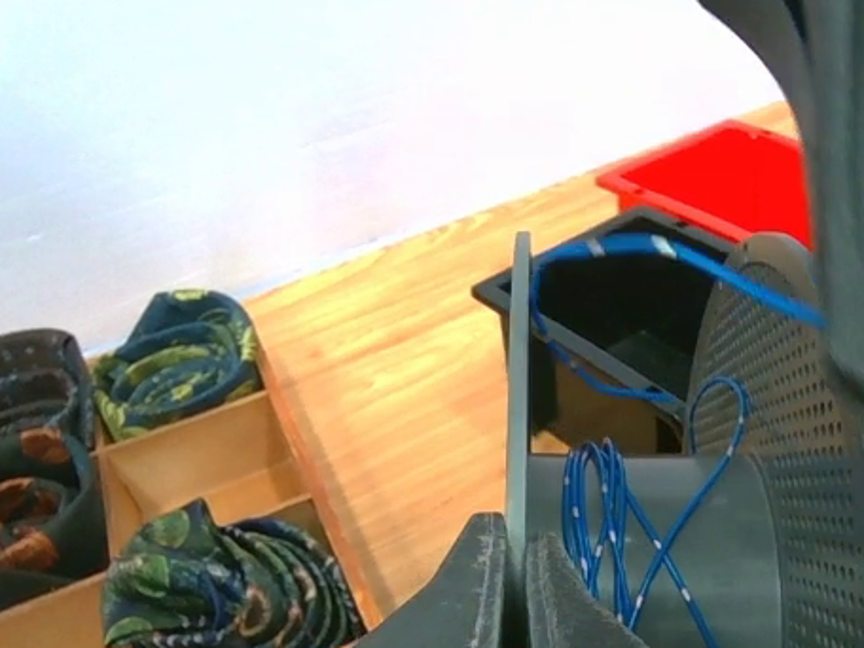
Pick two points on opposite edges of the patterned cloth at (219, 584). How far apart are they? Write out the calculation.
Actual size ≈ 8.7 cm
Edges: (105, 584), (347, 584)
Size in the image = 347 − 105 = 242 px
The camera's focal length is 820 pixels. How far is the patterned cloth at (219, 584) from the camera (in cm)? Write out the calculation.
Distance = focal length × actual size ÷ size in the image = 820 × 8.7 ÷ 242 = 29.5 cm
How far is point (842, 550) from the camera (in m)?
0.149
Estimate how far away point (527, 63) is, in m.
0.602
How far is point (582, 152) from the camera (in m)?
0.668
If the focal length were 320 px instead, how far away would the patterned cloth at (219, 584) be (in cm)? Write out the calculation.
Distance = focal length × actual size ÷ size in the image = 320 × 8.7 ÷ 242 = 11.5 cm
